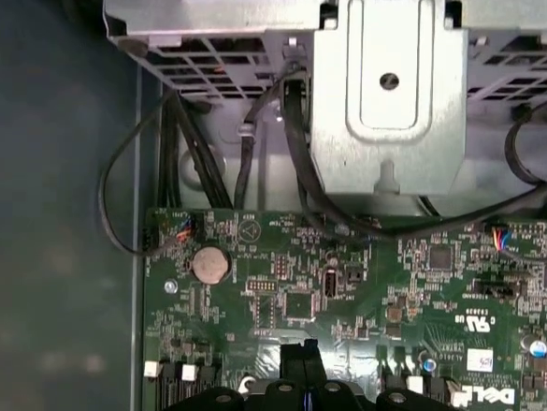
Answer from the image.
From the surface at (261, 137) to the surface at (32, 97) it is 11.8 centimetres.
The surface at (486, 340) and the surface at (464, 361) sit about 1.6 centimetres from each other.
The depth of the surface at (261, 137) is 21.9 centimetres.
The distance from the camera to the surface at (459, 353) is 19.3 centimetres.
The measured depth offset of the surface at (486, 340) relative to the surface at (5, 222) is 7.3 centimetres.
